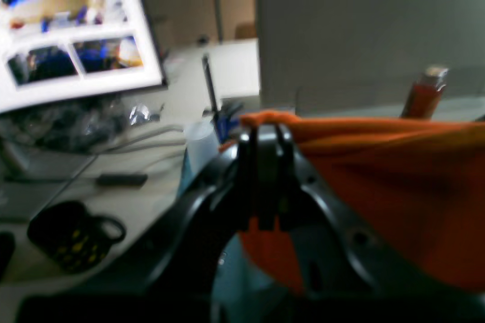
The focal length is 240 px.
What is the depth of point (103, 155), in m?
0.659
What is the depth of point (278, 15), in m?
0.539
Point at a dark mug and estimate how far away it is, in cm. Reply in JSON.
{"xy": [73, 235], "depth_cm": 36.7}
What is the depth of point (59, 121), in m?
0.729
